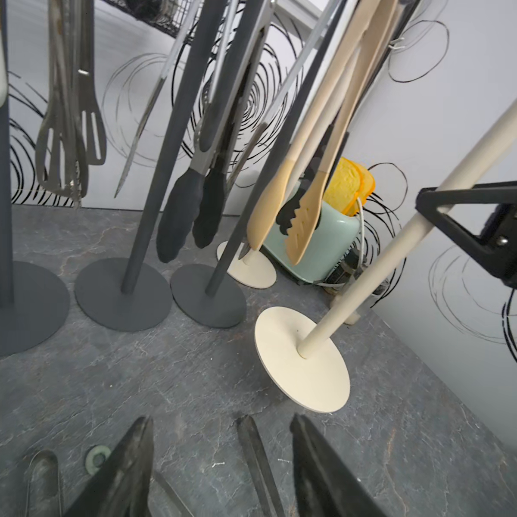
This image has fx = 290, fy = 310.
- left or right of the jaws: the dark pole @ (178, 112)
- Left, that's it.
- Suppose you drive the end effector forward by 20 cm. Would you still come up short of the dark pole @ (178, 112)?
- yes
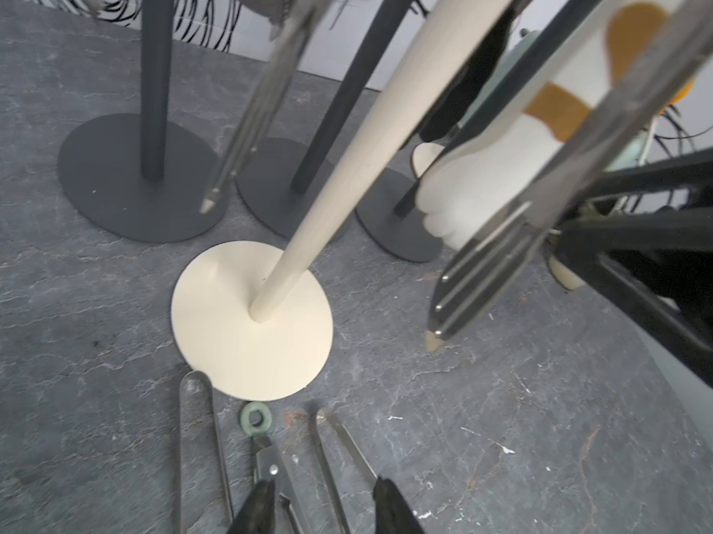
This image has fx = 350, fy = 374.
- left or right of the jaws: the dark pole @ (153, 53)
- Left, that's it.
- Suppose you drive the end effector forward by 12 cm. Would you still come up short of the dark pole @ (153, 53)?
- yes
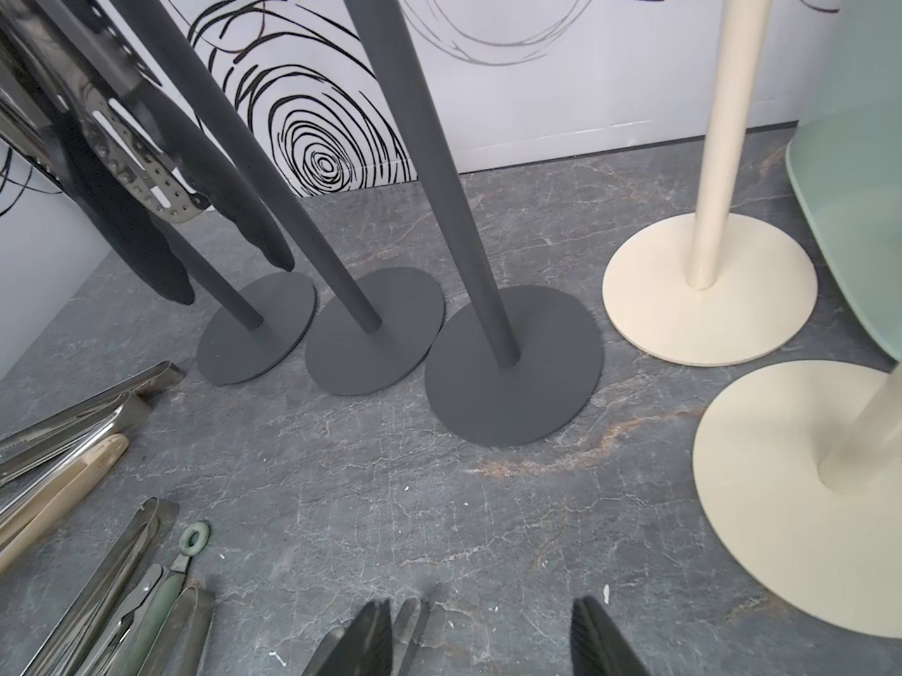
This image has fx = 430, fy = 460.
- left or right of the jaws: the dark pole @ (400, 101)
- Left, that's it.
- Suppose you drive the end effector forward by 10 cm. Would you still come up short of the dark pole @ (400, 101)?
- yes
